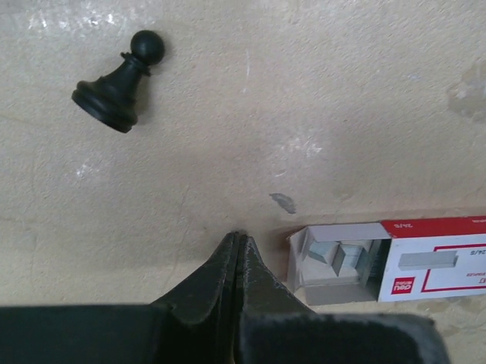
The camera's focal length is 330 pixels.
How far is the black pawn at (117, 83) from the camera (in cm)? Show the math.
True size ≈ 3.3 cm
Edges: (97, 119), (149, 30)
Apparent size = √((149 - 97)² + (119 - 30)²) = 103 px
Distance from the camera = focal length × true size / apparent size = 330 × 3.3 / 103 = 10.6 cm
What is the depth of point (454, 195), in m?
0.153
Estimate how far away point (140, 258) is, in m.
0.149
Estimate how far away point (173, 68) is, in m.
0.116
